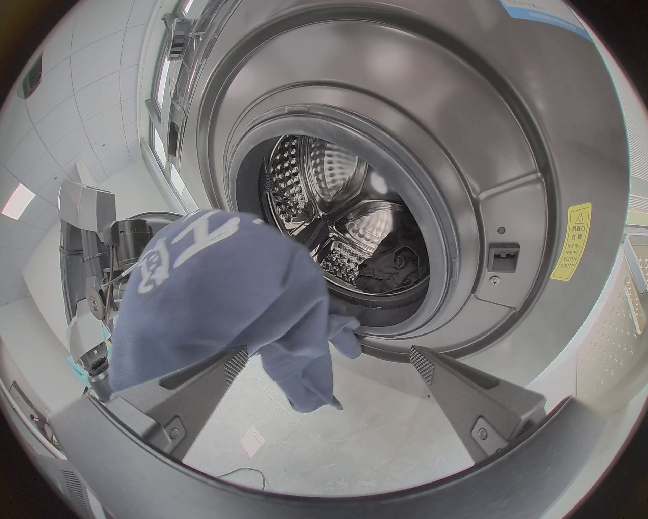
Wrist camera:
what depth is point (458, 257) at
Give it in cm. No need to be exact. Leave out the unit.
11
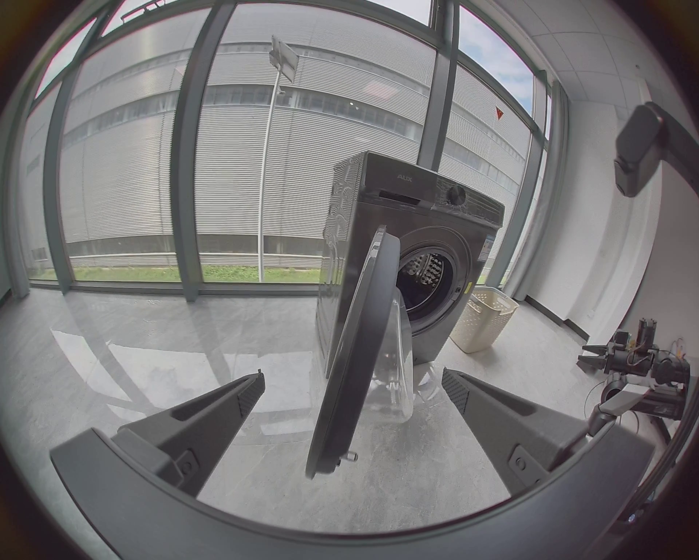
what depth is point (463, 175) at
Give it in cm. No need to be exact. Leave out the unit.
124
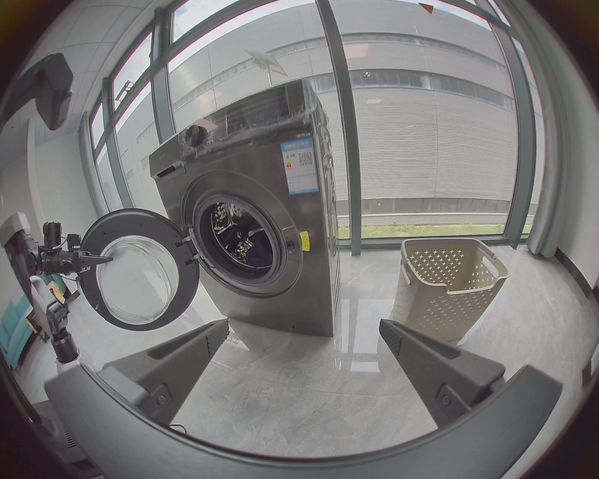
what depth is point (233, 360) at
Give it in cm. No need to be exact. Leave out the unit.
56
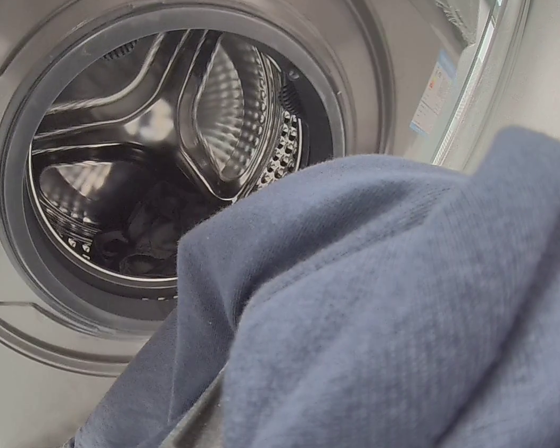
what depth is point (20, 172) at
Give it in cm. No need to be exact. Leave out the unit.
13
